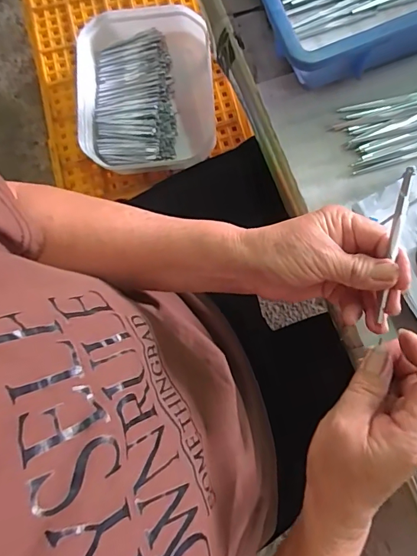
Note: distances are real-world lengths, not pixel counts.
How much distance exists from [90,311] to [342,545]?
20.0 cm

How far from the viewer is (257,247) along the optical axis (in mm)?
291

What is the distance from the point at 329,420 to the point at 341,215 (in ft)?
0.43

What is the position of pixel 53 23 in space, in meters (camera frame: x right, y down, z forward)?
(-0.287, -0.499, 0.834)

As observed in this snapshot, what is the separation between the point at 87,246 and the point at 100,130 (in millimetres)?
476

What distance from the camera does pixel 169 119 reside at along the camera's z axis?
0.74 m

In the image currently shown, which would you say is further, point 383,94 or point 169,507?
point 383,94

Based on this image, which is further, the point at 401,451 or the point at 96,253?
the point at 96,253

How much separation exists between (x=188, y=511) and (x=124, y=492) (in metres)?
0.05

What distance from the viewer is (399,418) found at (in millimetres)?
240

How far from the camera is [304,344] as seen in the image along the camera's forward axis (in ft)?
1.97

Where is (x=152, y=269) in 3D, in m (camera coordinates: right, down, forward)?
(-0.036, -0.011, 0.332)

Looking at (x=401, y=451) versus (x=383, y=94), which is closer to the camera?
(x=401, y=451)

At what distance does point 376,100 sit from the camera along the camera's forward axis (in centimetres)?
39.4

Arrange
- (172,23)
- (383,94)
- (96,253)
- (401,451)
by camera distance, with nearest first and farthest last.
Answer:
(401,451) < (96,253) < (383,94) < (172,23)

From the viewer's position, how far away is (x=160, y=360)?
31.7cm

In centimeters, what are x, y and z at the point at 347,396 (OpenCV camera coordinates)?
(8.7, 6.8, 26.4)

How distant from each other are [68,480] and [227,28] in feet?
1.41

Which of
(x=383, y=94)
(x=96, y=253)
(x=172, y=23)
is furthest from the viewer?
(x=172, y=23)

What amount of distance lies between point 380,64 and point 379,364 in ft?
1.01

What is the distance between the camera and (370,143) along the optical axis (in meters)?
0.39

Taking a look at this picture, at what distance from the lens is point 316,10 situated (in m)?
0.41

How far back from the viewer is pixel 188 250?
1.033 ft
